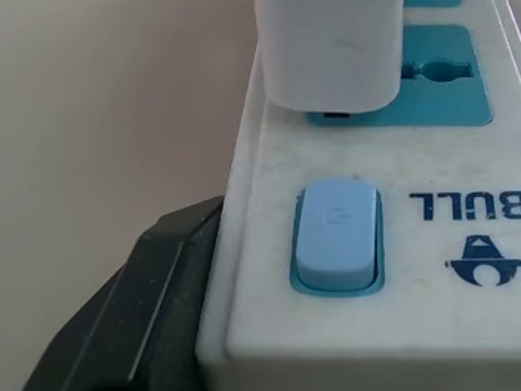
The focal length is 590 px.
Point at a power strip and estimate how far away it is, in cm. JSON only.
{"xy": [493, 326], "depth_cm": 7.6}
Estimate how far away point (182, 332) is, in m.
0.071
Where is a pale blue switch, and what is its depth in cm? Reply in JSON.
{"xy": [335, 248], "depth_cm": 8.1}
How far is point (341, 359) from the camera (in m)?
0.074
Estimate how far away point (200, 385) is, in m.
0.077
